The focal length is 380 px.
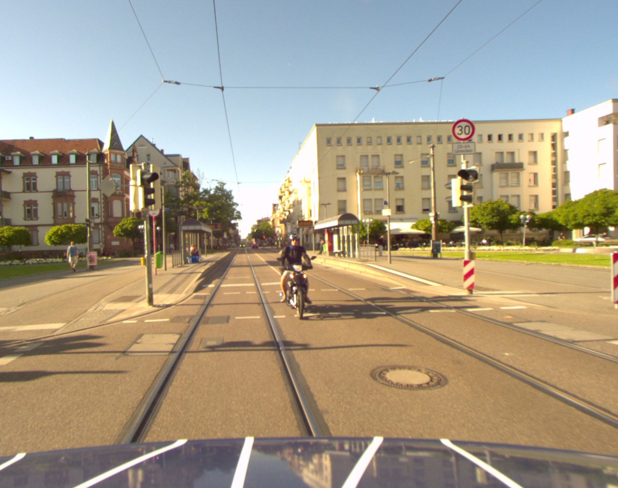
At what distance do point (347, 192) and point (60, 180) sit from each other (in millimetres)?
42143

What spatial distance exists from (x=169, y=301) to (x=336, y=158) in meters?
49.2

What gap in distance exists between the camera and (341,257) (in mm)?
27875

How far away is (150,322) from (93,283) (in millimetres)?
9092

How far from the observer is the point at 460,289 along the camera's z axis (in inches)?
503

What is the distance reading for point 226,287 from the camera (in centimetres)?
1397

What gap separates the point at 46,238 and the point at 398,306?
188 ft

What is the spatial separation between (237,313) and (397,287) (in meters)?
6.34

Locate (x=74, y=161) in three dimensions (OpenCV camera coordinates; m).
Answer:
(-34.65, -12.05, 51.16)

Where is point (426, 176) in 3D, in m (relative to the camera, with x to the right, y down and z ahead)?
(16.48, -9.91, 59.70)

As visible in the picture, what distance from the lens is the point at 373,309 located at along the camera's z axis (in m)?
9.53

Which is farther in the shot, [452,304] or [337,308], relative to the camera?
[452,304]

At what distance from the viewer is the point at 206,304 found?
1029 centimetres

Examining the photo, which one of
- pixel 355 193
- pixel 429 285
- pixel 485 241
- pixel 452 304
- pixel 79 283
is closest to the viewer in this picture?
pixel 452 304

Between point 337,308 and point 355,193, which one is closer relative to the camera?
point 337,308

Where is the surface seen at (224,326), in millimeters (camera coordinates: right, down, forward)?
(-1744, 1654, 7411)

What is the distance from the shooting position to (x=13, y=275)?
19.7 metres

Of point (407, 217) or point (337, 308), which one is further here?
point (407, 217)

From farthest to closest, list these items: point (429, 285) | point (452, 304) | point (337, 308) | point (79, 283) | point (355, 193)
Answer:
point (355, 193) > point (79, 283) > point (429, 285) > point (452, 304) > point (337, 308)

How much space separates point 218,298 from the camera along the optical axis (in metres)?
11.2

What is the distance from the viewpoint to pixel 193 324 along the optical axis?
302 inches

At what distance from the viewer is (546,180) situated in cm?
6253

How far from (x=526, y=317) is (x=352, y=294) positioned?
4563 mm
